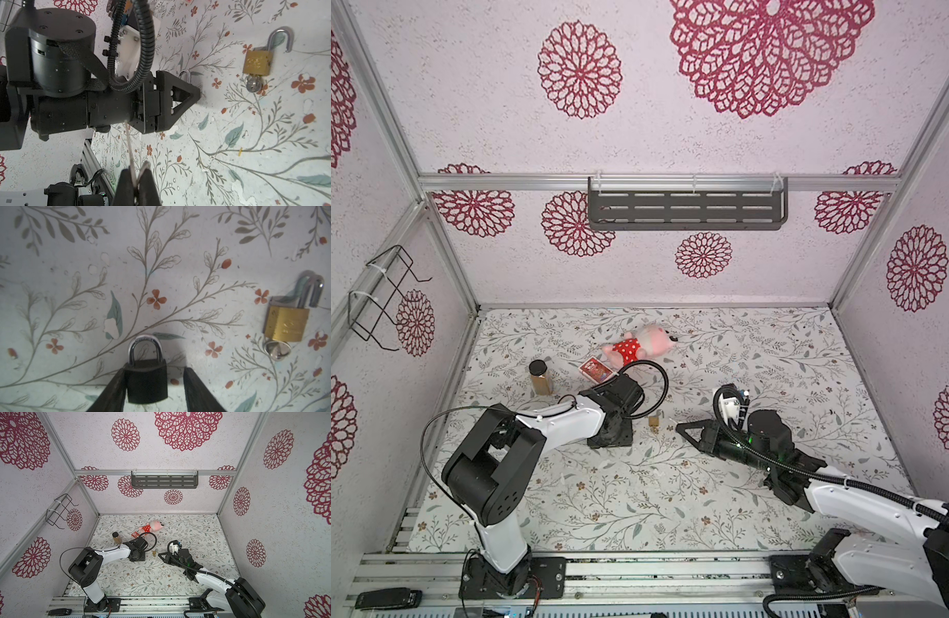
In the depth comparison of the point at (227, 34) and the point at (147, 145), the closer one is the point at (227, 34).
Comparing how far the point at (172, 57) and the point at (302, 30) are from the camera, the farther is the point at (172, 57).
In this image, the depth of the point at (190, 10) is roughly 32 cm.
